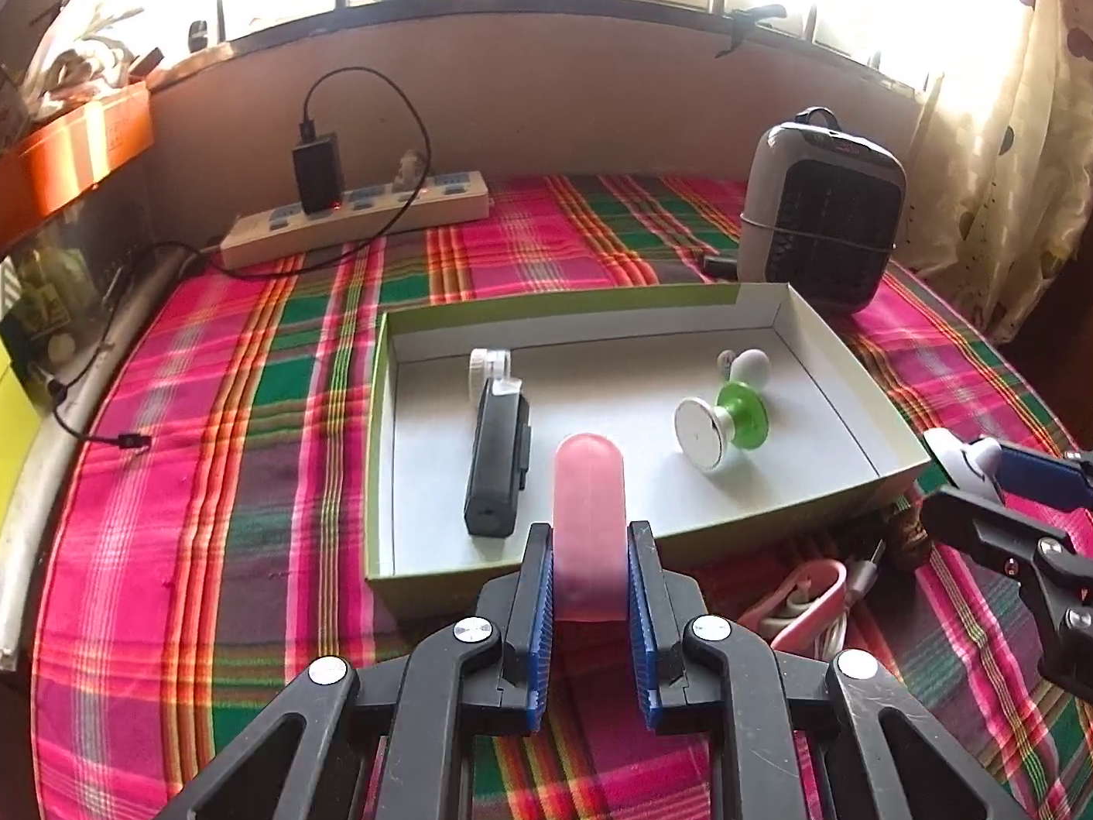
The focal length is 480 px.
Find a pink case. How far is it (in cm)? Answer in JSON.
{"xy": [589, 509], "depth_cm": 11.1}
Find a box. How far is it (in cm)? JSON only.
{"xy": [844, 361], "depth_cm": 23.4}
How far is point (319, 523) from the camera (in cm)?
17.8
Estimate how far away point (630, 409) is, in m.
0.236
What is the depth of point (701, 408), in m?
0.197
